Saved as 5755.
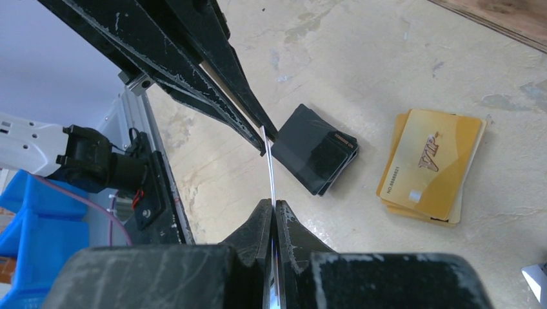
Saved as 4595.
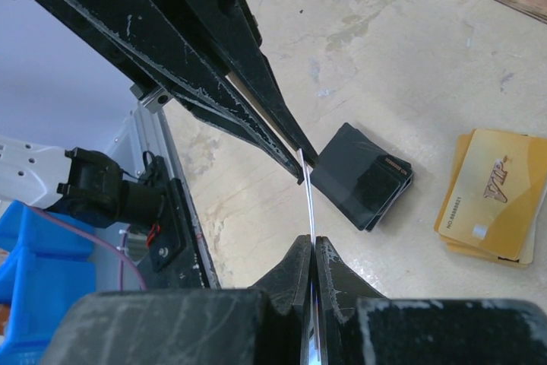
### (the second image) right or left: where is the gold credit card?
Right.

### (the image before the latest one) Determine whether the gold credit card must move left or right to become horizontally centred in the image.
Left.

